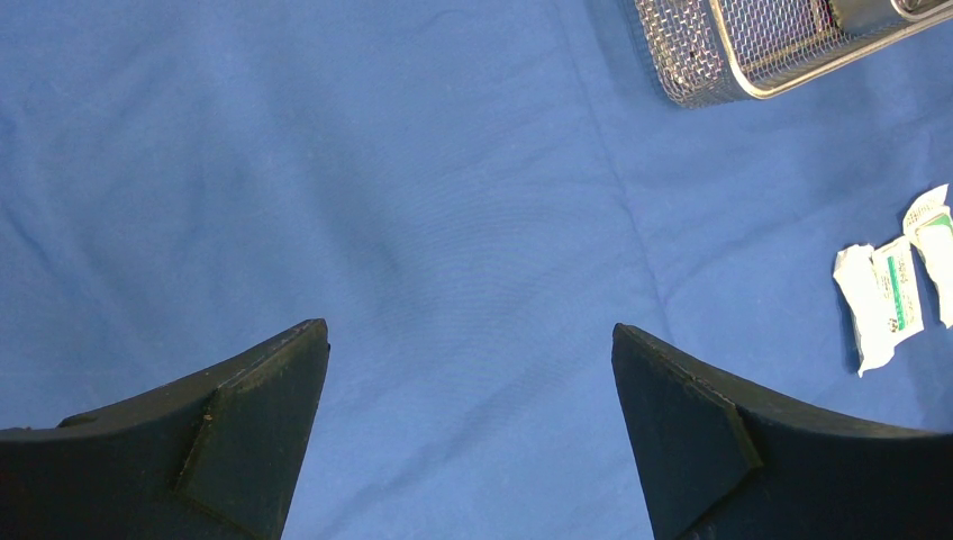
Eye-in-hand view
(1) how far forward along the gripper's axis is the blue cloth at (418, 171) relative to the finger tips
Answer in centimetres. No need to be exact. Return JSON.
Solution: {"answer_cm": 15}
(2) Which side of the fingers is the blue cloth on, and how far over? Answer in centimetres. No need to be exact. Return JSON. Count right as positive.
Solution: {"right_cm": -3}
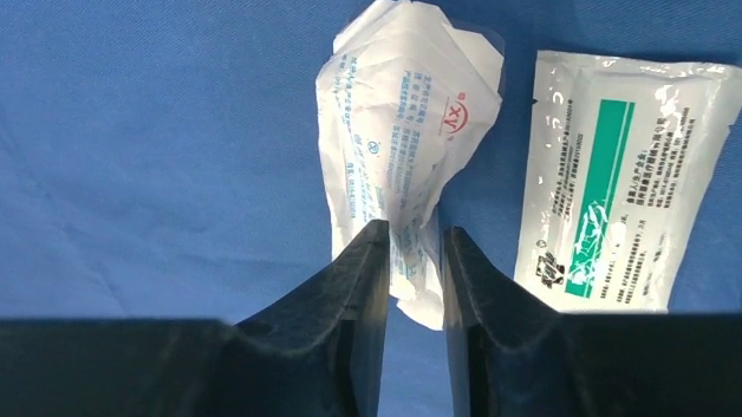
(3) how far forward along the gripper's axis is the cloth at (140, 6) relative to the finger tips
Answer in centimetres. No need to be exact. Return JSON.
Solution: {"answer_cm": 5}
(4) Which side of the fingers is the cloth at (140, 6) on, and how far over? Answer in centimetres. No need to be exact. Return JSON. Use signs: + is right.
Solution: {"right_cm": -8}
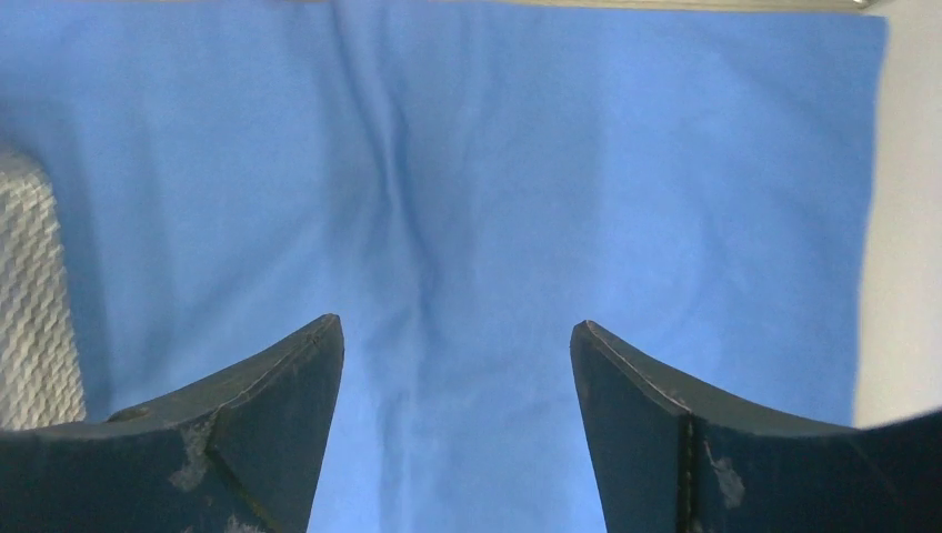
(5) how far forward along the gripper's axis is the blue cloth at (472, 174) relative to the finger tips
Answer in centimetres. No need to be exact. Return JSON.
Solution: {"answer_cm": 11}
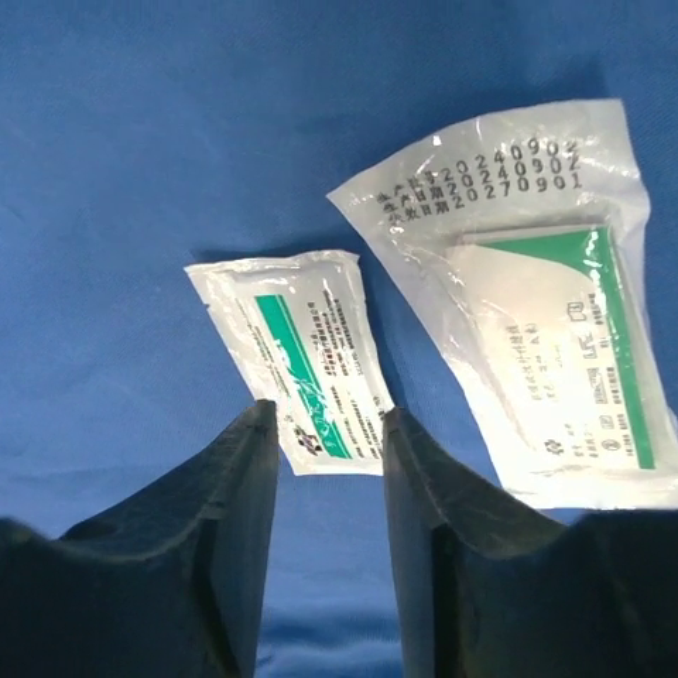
(6) how far forward along the gripper's axis is the blue cloth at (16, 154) relative to the finger tips
Answer in centimetres. No need to be exact. Return JSON.
Solution: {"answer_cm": 5}
